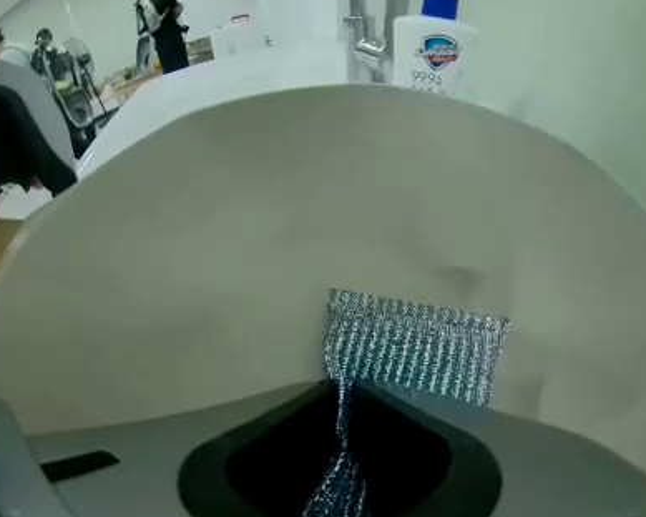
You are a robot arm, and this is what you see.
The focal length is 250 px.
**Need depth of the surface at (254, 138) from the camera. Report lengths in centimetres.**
14.5 centimetres

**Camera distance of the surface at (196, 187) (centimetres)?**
14.2 centimetres

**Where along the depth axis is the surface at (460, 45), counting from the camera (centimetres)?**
15.4 centimetres

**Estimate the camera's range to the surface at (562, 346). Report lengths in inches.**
3.8 inches

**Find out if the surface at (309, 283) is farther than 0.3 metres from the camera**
no

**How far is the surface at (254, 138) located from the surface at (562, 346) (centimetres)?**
21.5 centimetres

